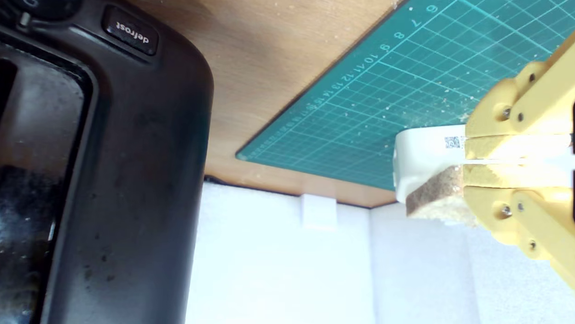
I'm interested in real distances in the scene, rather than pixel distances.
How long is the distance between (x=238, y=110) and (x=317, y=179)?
10.15 inches

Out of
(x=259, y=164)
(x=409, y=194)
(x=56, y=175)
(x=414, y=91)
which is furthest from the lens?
(x=259, y=164)

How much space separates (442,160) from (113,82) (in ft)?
1.066

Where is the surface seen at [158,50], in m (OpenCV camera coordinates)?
(-0.076, -0.065, 0.199)

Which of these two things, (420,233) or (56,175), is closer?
(56,175)

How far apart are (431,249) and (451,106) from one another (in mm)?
338

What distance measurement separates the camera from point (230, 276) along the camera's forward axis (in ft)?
1.864

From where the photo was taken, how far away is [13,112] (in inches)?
5.29

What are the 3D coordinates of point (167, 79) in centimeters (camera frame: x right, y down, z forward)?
(-7.1, -4.8, 20.0)

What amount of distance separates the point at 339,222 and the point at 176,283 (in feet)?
1.831

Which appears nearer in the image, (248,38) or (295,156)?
(248,38)

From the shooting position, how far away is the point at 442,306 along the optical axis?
55.9 centimetres

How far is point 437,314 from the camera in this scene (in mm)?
563

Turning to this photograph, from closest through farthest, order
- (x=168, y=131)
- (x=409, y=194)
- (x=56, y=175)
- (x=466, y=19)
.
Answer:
(x=56, y=175)
(x=168, y=131)
(x=466, y=19)
(x=409, y=194)

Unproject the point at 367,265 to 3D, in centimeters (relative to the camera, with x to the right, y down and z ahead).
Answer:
(16.3, 21.2, 69.7)

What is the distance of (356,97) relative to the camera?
1.098 feet

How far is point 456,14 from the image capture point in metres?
0.235

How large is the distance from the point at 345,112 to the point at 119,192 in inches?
10.13

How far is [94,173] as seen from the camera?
0.499 ft

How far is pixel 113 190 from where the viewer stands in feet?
0.516

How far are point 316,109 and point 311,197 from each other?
0.345 metres

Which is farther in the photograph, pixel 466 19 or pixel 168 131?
pixel 466 19

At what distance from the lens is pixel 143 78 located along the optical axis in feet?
0.610
